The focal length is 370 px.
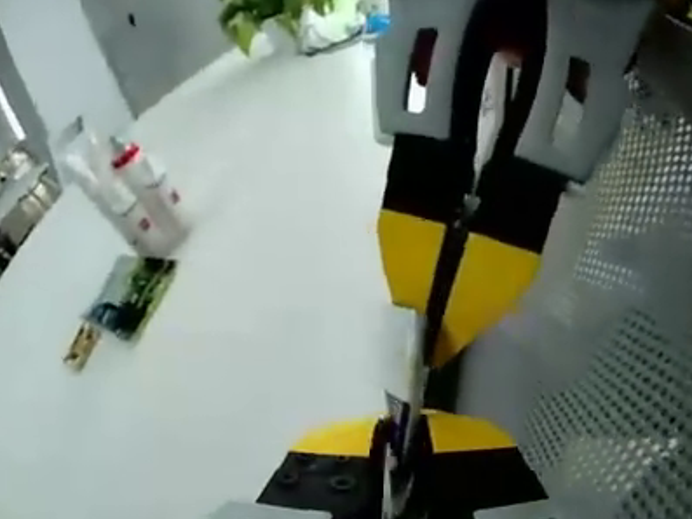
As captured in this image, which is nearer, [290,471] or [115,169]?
[290,471]

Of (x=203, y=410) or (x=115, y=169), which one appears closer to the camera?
(x=203, y=410)

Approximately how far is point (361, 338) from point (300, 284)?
8.4 centimetres

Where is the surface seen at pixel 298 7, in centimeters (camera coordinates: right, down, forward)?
(-15.6, -68.1, 84.1)

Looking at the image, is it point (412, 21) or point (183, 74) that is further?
point (183, 74)

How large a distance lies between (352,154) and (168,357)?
317 millimetres

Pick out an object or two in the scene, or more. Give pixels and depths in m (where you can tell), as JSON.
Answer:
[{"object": "skincare tubes", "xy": [128, 187], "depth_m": 0.381}, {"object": "white table", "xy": [241, 283], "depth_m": 0.355}, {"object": "green packet", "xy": [128, 300], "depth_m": 0.392}, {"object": "thin pale strip", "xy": [412, 384]}]

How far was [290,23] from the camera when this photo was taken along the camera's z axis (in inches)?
34.01

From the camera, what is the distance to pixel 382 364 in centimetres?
25.3

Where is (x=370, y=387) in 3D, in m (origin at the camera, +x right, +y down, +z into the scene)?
(0.015, 0.088, 0.245)

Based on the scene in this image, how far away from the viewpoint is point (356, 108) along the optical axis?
544 millimetres

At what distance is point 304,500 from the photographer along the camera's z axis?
0.07 m

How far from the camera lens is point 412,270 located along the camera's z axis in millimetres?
105

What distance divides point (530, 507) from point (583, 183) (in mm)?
81

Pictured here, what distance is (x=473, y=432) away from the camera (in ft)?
0.29

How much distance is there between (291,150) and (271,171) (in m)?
0.05

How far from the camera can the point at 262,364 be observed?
285mm

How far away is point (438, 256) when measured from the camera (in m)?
0.10
